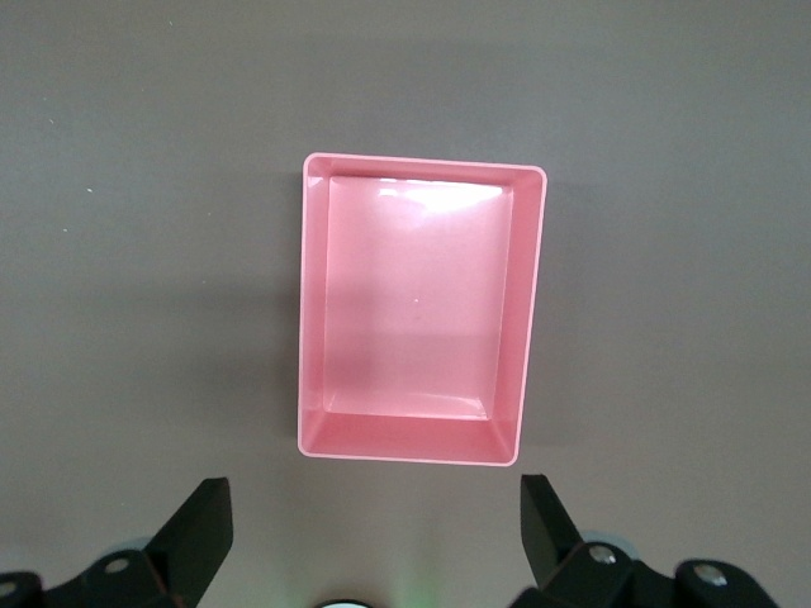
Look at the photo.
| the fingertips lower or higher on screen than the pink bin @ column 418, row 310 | lower |
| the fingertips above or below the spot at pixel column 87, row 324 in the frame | below |
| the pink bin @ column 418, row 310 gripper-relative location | 2.8 centimeters right, 0.2 centimeters up, 44.5 centimeters forward |
